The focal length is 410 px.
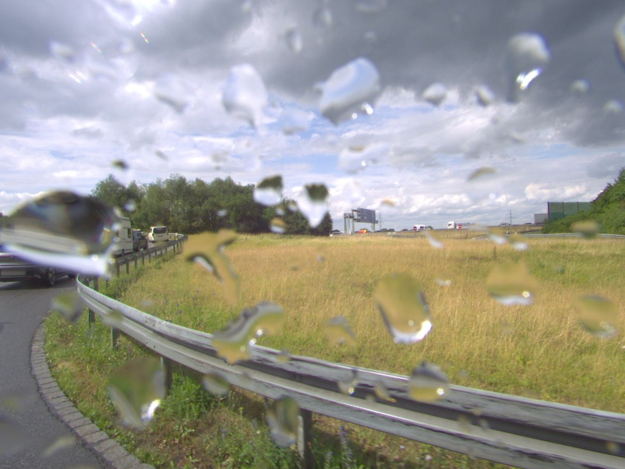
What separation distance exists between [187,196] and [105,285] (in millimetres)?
69177

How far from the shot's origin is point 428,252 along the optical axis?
2593 cm

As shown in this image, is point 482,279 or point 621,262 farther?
point 621,262

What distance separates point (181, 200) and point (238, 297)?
68.8 meters

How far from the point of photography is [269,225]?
3083 inches

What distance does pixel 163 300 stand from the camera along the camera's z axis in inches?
403

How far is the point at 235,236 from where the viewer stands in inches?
2608

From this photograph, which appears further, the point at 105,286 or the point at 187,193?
the point at 187,193

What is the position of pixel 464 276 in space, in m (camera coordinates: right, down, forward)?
(6.93, 1.83, 18.44)

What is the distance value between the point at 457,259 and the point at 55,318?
20.3m

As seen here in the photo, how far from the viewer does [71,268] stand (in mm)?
15542

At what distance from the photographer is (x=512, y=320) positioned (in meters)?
8.83

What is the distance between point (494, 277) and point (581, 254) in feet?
32.9

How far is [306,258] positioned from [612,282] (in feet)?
45.8

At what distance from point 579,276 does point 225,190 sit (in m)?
68.4

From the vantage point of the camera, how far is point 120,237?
2581 cm

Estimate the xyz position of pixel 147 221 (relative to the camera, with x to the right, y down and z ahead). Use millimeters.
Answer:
(-30154, -2207, 75362)

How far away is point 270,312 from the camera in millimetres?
8709

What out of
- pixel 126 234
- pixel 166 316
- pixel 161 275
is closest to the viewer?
pixel 166 316

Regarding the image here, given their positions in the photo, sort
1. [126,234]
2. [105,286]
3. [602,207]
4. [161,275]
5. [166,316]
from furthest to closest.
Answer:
1. [602,207]
2. [126,234]
3. [161,275]
4. [105,286]
5. [166,316]

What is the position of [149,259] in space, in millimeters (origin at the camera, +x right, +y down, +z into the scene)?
(-8840, 1294, 22345)

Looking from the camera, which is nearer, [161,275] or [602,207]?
[161,275]

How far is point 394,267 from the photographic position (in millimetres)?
20309
